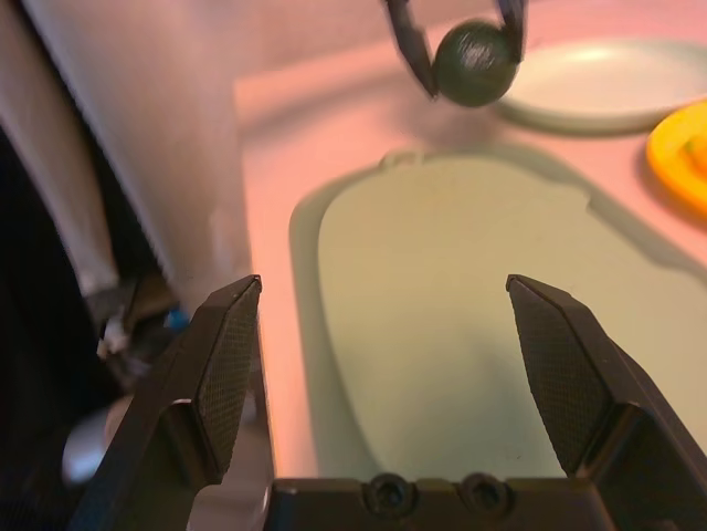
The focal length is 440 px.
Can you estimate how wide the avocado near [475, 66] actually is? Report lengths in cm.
5.2

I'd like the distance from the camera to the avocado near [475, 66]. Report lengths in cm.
29.1

